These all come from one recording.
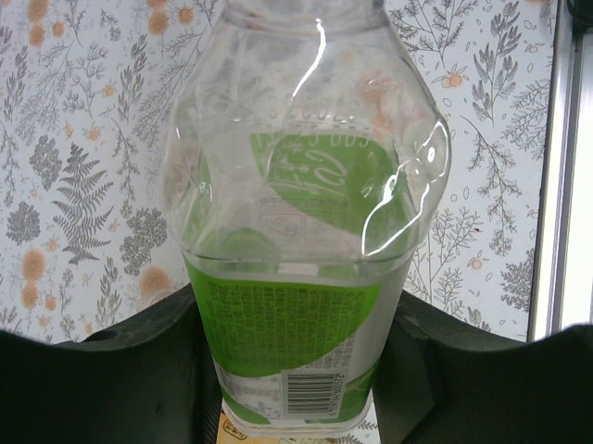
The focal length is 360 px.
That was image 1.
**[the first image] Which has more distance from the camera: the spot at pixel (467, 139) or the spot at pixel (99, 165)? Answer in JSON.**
{"answer": "spot at pixel (99, 165)"}

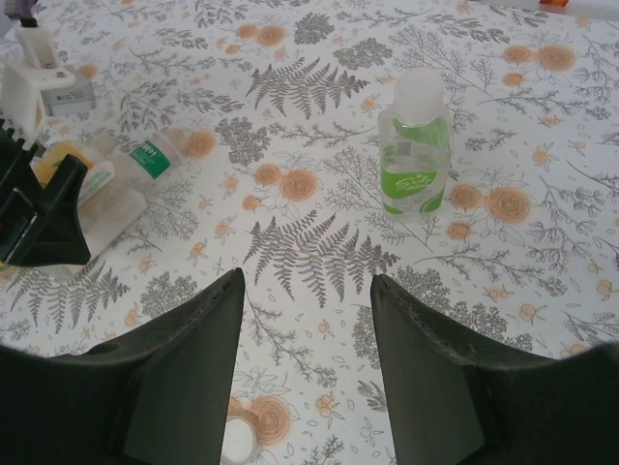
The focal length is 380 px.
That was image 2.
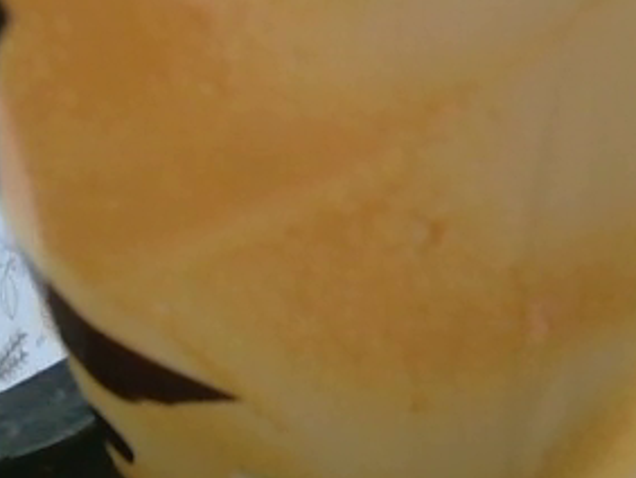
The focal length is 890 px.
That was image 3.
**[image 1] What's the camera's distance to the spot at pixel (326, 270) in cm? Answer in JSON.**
{"answer_cm": 7.0}

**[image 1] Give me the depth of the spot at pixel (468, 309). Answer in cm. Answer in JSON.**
{"answer_cm": 32.1}

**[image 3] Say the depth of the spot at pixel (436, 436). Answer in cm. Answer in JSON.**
{"answer_cm": 6.3}

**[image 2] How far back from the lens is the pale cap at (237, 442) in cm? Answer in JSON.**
{"answer_cm": 33.1}

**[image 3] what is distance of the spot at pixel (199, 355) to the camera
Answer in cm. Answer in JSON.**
{"answer_cm": 6.2}

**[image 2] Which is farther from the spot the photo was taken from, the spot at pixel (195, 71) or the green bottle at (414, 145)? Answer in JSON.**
{"answer": "spot at pixel (195, 71)"}

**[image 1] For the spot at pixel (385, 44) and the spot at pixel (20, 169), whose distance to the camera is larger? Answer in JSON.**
{"answer": "spot at pixel (20, 169)"}

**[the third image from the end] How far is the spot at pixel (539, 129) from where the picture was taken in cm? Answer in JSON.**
{"answer_cm": 31.3}

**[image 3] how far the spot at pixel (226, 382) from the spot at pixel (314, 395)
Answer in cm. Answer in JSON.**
{"answer_cm": 0.6}

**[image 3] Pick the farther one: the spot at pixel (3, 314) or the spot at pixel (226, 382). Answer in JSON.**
{"answer": "spot at pixel (3, 314)"}

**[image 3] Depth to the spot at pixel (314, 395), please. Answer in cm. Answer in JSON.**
{"answer_cm": 6.2}

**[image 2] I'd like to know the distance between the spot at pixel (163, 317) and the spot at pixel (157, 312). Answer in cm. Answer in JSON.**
{"answer_cm": 32.8}

